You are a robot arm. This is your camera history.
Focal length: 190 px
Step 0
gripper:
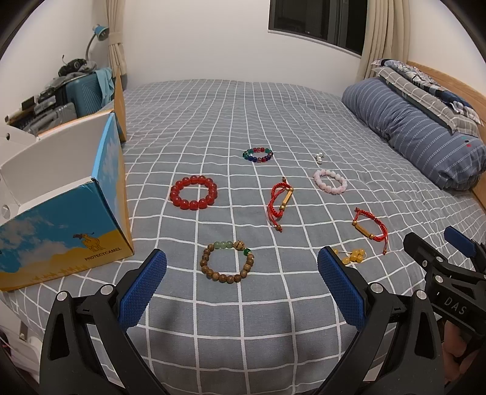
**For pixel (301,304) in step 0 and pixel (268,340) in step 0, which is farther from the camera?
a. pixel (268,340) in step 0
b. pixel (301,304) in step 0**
b

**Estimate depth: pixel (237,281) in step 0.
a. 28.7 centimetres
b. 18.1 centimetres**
b

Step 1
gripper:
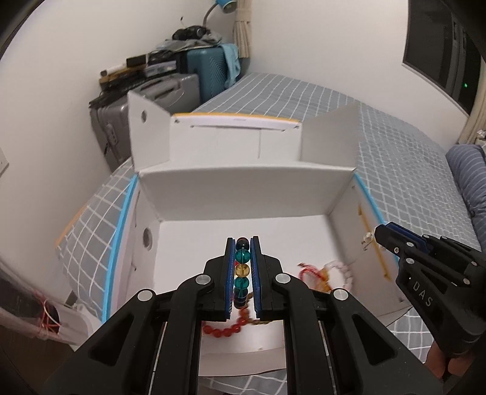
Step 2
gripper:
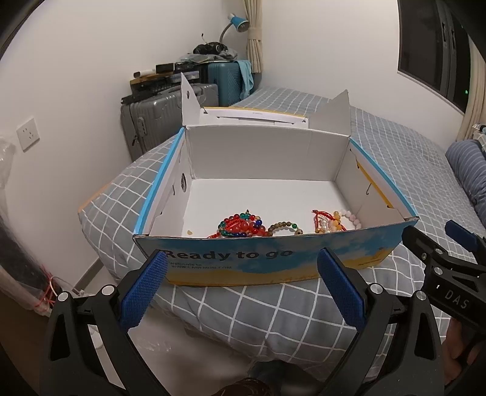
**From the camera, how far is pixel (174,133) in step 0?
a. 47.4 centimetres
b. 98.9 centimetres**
a

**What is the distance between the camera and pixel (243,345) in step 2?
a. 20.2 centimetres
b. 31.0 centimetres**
a

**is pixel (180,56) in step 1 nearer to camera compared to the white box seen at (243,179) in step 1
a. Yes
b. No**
b

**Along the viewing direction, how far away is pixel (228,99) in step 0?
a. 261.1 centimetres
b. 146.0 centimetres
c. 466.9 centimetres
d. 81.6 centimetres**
d

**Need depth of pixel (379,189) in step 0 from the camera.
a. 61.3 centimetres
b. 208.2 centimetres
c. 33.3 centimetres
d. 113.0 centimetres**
c

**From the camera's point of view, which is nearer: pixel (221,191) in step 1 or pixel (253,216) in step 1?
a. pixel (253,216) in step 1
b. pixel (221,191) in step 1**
b

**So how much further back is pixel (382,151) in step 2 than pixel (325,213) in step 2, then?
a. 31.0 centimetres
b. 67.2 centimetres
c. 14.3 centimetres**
a

